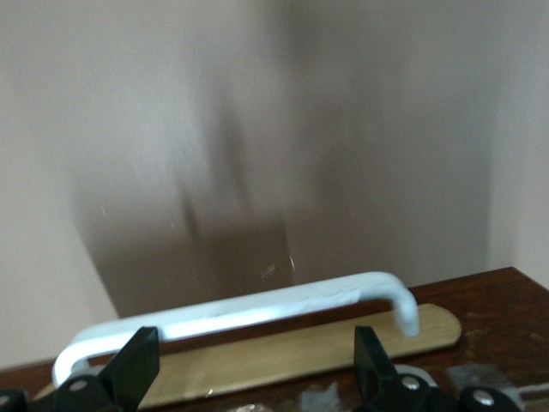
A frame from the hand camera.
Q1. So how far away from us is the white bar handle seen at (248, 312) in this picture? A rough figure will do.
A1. Approx. 0.15 m

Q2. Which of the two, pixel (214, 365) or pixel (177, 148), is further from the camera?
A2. Pixel (177, 148)

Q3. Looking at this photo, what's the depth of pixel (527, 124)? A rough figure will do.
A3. Approx. 0.27 m

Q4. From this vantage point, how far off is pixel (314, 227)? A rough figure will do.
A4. Approx. 0.30 m

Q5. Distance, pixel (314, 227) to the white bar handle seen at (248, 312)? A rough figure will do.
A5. Approx. 0.16 m

